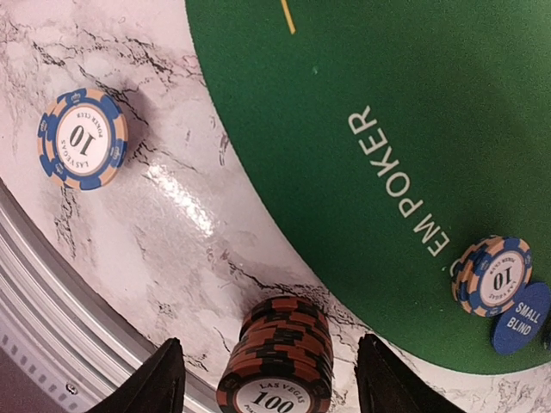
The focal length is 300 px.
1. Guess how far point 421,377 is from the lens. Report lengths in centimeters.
About 13.5 centimeters from the camera.
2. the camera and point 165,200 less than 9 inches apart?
yep
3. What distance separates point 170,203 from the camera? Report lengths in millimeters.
118 millimeters.
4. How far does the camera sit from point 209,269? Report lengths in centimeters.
Around 12.3 centimeters.
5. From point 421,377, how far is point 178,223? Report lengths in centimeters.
Just about 15.5 centimeters.
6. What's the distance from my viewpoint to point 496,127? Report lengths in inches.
4.0 inches or so.
